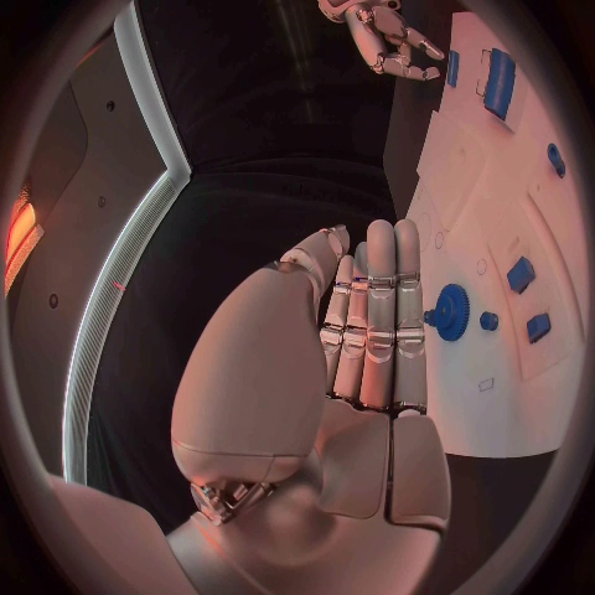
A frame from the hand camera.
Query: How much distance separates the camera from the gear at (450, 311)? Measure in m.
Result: Roughly 0.155 metres
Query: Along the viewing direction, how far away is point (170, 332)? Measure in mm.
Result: Roughly 671 millimetres
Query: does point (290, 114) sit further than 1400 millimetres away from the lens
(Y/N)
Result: N
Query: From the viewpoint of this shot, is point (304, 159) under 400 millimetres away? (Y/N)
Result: N
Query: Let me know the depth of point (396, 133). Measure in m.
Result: Roughly 0.373 metres
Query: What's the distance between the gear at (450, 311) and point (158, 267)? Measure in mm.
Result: Roughly 1291 millimetres
